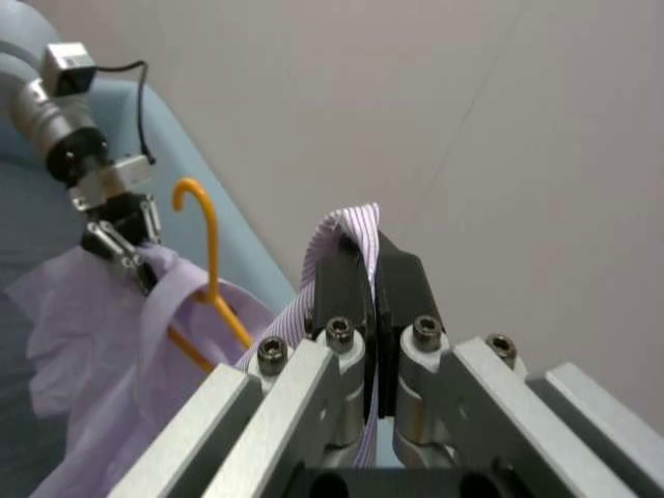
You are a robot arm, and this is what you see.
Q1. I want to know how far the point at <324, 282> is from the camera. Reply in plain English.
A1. It's about 11.4 cm away.

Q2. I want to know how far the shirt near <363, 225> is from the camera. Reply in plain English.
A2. It's about 12.7 cm away.

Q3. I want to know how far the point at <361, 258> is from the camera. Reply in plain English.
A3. It's about 12.3 cm away.

